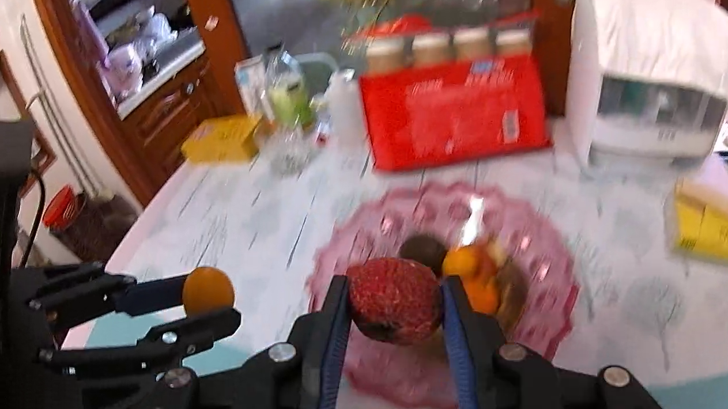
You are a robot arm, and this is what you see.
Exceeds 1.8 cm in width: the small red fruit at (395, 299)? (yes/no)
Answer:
yes
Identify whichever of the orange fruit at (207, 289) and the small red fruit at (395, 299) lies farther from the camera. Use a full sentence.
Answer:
Looking at the orange fruit at (207, 289) and the small red fruit at (395, 299), the one further back is the orange fruit.
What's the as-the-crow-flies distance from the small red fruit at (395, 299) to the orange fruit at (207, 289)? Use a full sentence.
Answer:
The vector from the small red fruit at (395, 299) to the orange fruit at (207, 289) has a length of 0.115 m.
